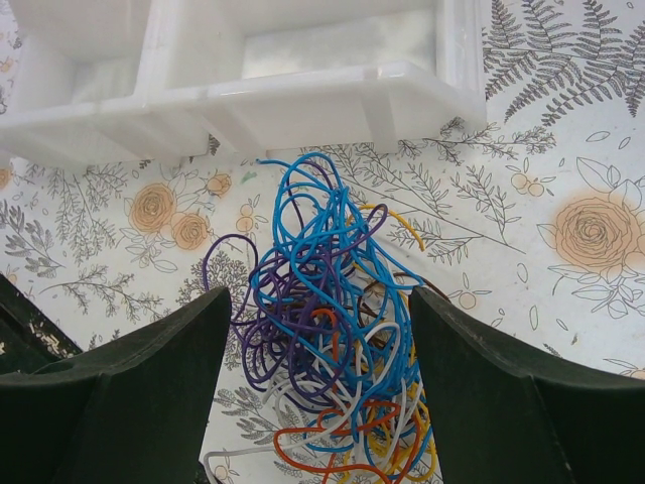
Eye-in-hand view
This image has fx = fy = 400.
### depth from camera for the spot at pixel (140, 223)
29.7 centimeters

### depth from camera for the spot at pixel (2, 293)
32.2 centimeters

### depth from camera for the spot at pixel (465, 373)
9.3 centimeters

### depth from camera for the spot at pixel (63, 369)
7.2 centimeters

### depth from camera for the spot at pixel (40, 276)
31.1 centimeters

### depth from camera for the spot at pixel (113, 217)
30.5 centimeters

